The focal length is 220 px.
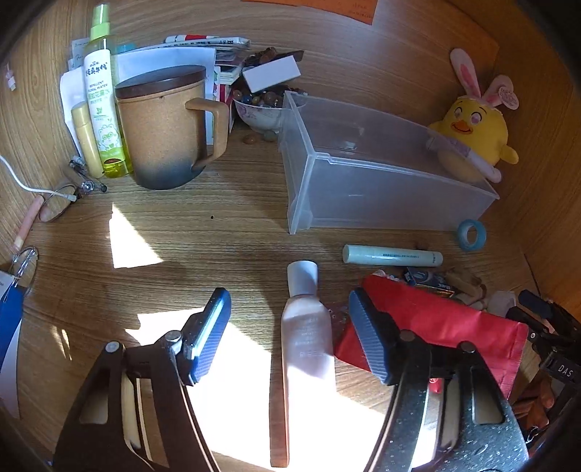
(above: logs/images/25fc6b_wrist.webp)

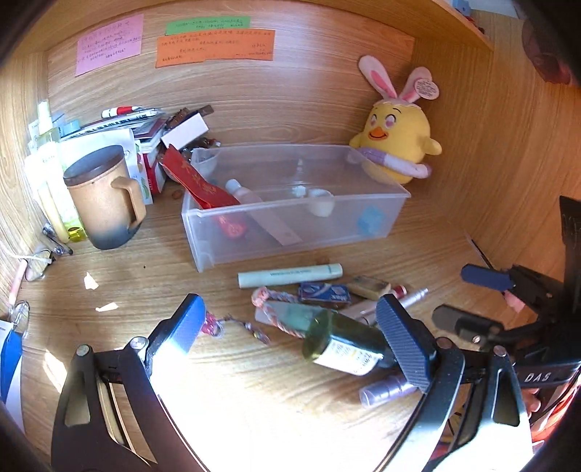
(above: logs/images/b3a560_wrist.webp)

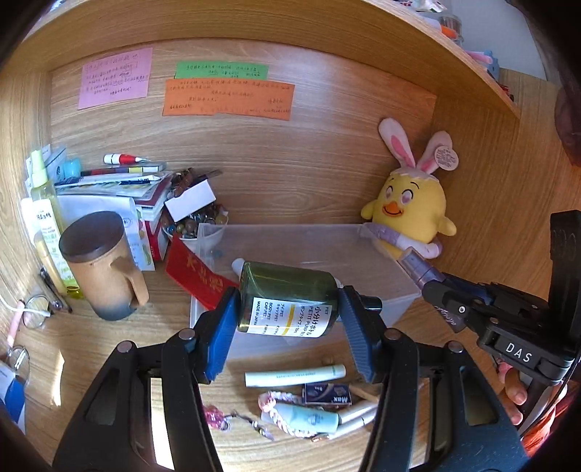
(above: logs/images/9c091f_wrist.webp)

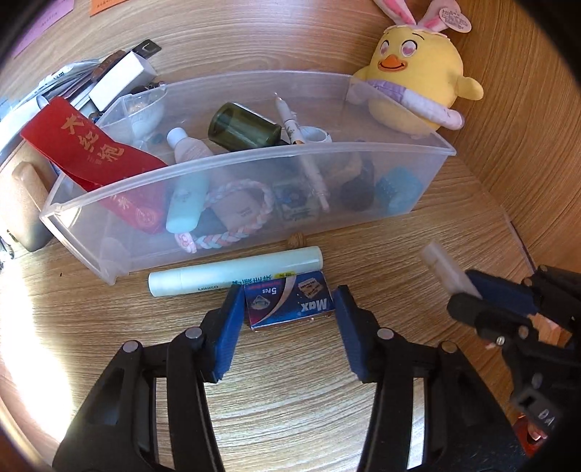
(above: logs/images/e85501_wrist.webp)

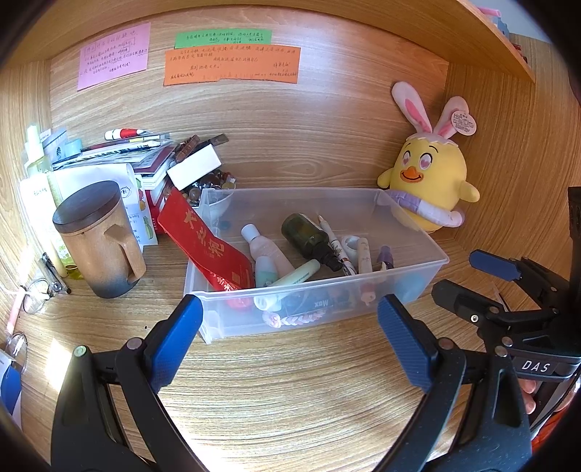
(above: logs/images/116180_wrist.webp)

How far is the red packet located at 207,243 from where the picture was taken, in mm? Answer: 191
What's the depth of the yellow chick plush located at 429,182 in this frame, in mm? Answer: 294
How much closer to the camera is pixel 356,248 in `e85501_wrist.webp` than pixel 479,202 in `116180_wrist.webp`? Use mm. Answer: 141
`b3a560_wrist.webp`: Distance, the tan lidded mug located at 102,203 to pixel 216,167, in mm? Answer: 178
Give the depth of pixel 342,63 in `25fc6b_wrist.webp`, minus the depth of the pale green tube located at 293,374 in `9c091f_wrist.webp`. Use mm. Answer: 90
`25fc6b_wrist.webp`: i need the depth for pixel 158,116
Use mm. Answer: 138
